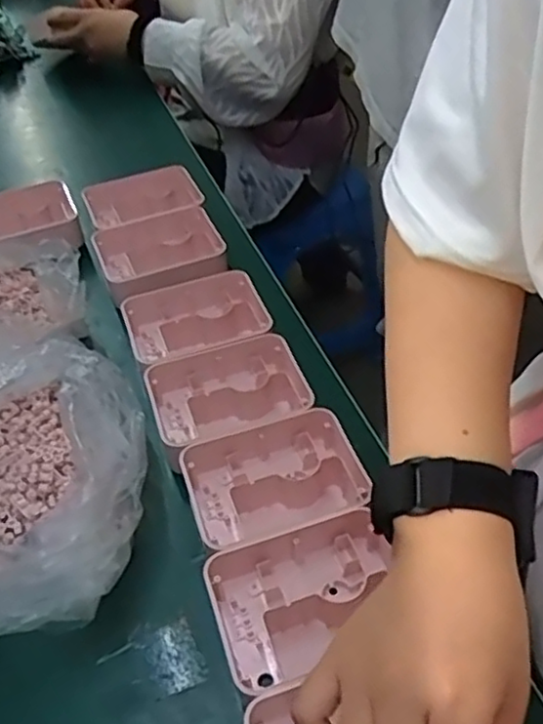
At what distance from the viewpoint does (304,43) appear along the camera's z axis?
1.002 meters

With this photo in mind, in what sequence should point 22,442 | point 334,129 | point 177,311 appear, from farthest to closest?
point 334,129, point 177,311, point 22,442

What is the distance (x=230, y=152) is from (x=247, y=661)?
927mm

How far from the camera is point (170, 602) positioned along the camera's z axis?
48.3 centimetres

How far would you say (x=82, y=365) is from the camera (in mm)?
564

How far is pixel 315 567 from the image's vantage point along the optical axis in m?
0.486

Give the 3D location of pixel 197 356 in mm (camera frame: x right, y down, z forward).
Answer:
(-65, -4, 604)

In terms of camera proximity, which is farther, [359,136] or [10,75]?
[359,136]

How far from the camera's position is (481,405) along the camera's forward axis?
309 mm

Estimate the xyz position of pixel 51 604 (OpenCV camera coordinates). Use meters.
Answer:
(-0.135, 0.149, 0.418)

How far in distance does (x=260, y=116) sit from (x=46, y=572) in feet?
2.780

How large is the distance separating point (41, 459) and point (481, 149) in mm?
403

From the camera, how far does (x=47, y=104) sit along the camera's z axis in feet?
3.648

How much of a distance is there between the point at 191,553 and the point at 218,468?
0.071m

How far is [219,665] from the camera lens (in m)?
0.450

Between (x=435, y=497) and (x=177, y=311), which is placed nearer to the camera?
(x=435, y=497)

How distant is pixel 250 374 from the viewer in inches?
24.68

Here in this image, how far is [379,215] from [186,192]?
0.388 m

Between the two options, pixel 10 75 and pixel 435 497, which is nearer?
pixel 435 497

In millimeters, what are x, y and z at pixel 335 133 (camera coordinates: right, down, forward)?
(113, -406, 1226)

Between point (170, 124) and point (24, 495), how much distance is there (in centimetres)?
67.1

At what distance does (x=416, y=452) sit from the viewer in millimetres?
310

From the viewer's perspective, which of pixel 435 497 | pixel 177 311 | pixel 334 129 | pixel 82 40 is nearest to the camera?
pixel 435 497
